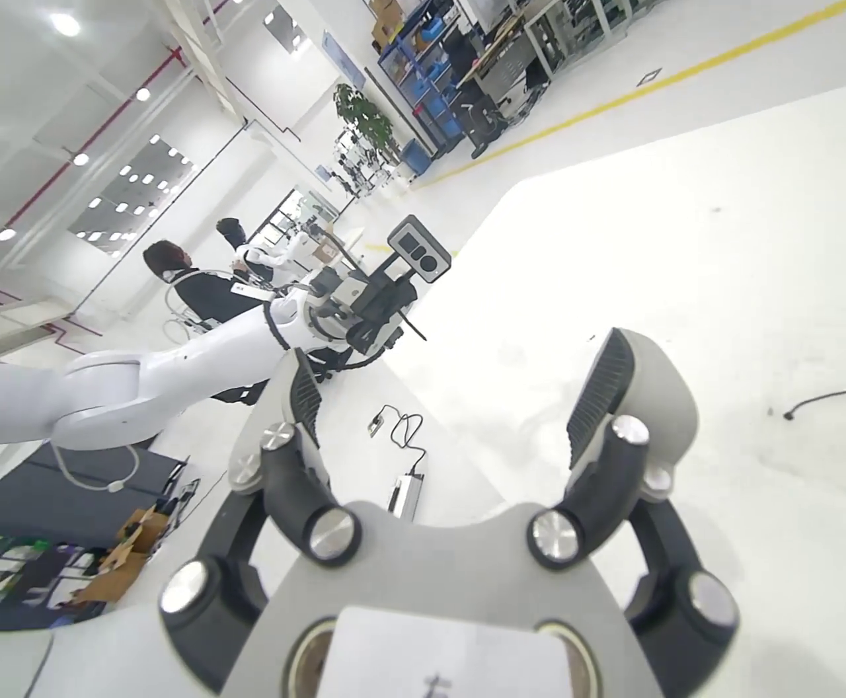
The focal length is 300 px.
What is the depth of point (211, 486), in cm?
298.9
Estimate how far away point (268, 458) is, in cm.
7.5
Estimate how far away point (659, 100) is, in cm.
175.7
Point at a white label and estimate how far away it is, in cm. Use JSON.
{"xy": [380, 653], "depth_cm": 4.4}
